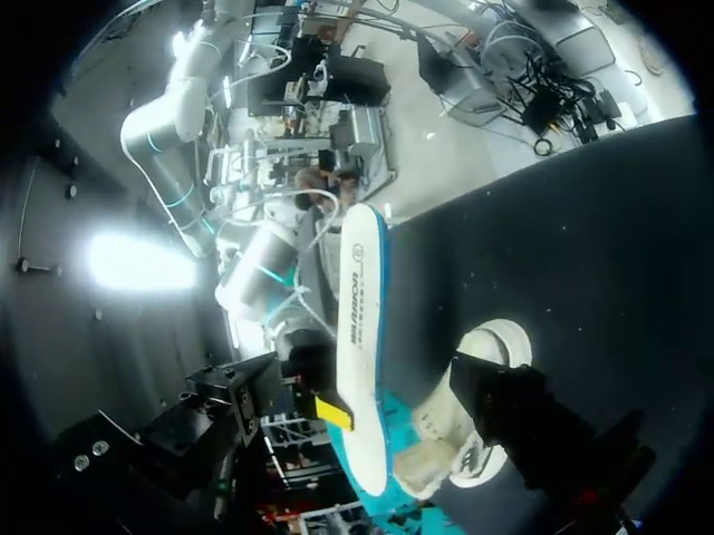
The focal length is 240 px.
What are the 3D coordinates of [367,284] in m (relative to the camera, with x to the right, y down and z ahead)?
(0.002, 0.006, 0.142)

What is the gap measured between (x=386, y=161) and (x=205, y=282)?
5.243 meters

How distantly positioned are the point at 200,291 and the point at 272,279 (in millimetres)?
5925

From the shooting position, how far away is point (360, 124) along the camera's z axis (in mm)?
1652

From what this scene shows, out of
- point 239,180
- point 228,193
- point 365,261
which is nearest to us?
point 365,261

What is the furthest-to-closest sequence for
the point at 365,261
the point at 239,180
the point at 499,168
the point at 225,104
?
the point at 225,104 > the point at 239,180 > the point at 499,168 > the point at 365,261

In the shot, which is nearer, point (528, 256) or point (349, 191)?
point (528, 256)

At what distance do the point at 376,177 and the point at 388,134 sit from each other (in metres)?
0.403

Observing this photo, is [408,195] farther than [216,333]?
No

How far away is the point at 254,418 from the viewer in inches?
2.87

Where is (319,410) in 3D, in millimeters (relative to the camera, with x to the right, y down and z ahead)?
(-39, 121, 183)

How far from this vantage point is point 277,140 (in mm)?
1690

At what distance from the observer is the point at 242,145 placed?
1536 millimetres

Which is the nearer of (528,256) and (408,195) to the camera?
(528,256)

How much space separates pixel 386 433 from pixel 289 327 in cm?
23.6

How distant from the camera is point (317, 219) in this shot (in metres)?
1.339

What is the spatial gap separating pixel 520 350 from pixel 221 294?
42.5 centimetres

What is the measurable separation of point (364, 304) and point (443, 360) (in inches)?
9.93

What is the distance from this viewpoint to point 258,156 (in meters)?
1.618

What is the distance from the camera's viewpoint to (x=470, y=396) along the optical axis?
7.6 centimetres

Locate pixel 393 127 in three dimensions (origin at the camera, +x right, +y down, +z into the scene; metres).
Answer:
(0.238, -1.190, 1.634)

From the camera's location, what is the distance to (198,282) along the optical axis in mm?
4726

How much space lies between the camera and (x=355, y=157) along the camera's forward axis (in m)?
2.175
